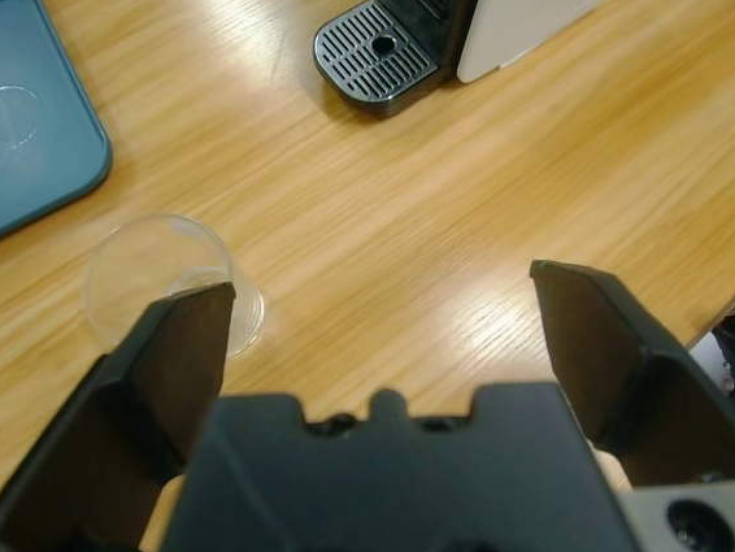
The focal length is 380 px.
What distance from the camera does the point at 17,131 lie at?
30.7 cm

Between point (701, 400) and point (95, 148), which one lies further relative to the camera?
point (95, 148)

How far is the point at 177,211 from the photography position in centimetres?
29.7

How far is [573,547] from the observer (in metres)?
0.039

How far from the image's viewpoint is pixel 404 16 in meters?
0.315

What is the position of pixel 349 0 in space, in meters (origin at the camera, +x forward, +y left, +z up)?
(0.362, 0.015, 0.241)

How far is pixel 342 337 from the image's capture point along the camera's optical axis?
0.275 meters

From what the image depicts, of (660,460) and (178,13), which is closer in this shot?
(660,460)

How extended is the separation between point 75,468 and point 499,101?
365mm

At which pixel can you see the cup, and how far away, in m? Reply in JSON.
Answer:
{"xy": [147, 263], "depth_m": 0.283}

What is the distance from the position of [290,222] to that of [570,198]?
0.736 ft

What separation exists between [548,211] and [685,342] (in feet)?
0.470

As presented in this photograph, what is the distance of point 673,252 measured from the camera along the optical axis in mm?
304

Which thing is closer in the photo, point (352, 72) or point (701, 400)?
point (701, 400)

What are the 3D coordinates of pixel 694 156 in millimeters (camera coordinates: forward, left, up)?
(332, -282, 103)

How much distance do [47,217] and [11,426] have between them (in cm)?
14.8

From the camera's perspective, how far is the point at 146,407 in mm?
77

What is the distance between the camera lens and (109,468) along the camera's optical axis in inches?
2.82
